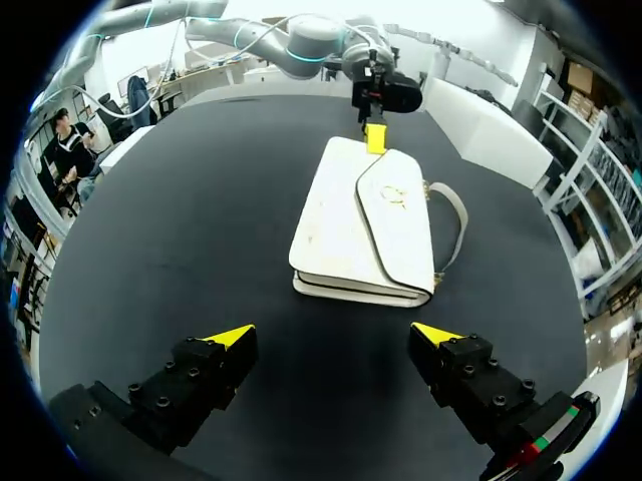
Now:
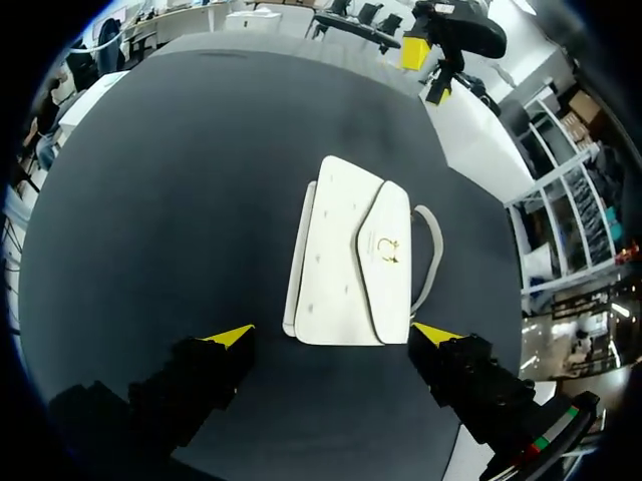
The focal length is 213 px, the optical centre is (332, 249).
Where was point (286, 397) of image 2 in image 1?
[288, 371]
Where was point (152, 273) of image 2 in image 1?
[177, 243]
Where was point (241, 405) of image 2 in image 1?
hidden
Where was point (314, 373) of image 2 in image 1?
[325, 343]
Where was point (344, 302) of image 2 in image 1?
[347, 236]
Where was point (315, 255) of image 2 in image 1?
[318, 201]
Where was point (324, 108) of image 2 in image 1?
[335, 125]
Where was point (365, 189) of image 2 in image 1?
[367, 159]
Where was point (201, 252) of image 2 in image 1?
[222, 225]
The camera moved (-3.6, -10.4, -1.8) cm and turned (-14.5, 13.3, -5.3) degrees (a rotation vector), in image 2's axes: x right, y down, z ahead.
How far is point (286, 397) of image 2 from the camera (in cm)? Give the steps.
Match in image 1: (288, 371)
Lens distortion: too large to triangulate
Depth ≈ 19.1 cm
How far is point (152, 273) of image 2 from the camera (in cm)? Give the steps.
Match in image 1: (177, 243)
Lens distortion: too large to triangulate
Depth ≈ 17.8 cm
